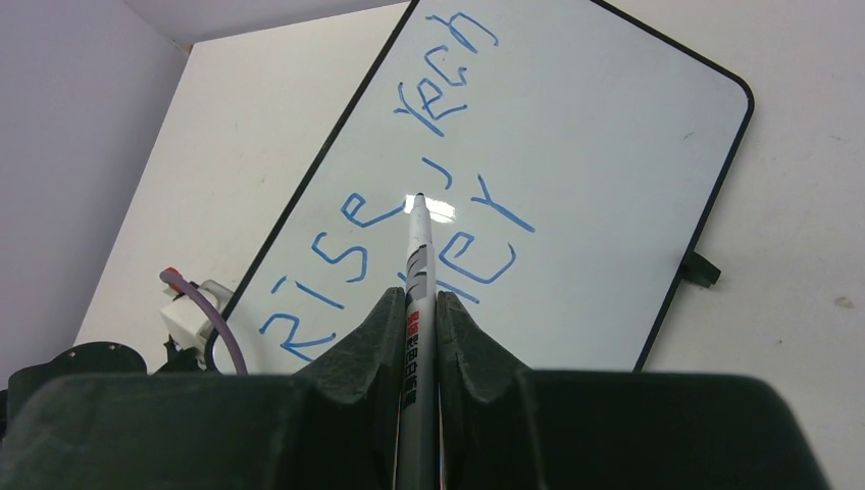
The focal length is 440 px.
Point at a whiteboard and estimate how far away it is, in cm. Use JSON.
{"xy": [536, 112], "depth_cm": 35.9}
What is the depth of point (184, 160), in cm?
72.0
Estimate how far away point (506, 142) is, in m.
0.35
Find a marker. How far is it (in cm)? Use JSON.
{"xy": [418, 419], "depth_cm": 9.7}
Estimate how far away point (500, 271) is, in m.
0.34
